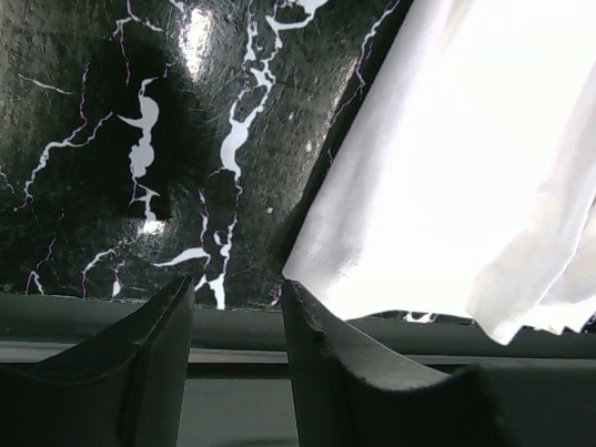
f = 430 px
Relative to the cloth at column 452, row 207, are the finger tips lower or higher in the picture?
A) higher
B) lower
B
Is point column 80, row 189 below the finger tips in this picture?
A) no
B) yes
A
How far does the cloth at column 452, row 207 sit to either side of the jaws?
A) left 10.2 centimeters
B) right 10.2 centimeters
B
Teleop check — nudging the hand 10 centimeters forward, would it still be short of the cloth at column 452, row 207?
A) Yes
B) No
B
